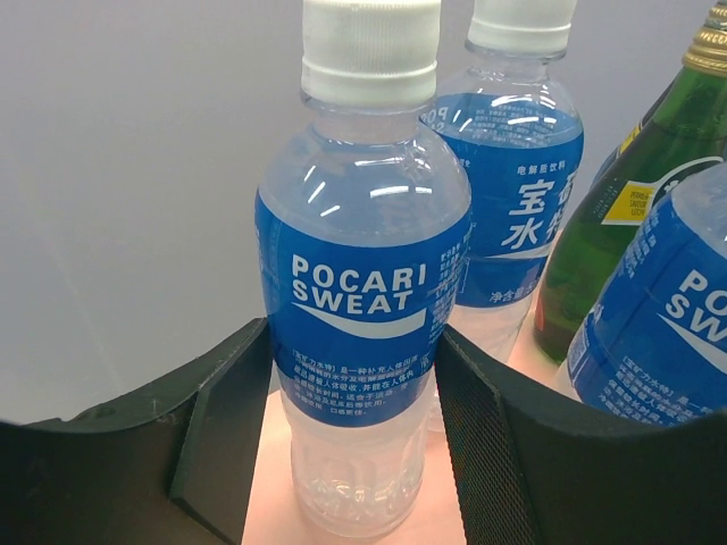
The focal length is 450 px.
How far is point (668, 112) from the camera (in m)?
0.196
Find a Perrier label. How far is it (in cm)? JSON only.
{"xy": [683, 141], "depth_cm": 19.4}
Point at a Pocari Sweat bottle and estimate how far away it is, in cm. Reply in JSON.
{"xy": [365, 224], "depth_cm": 10.1}
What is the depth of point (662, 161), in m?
0.200
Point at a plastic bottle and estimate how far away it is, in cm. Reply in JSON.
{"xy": [508, 119], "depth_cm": 14.2}
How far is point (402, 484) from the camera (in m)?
0.190
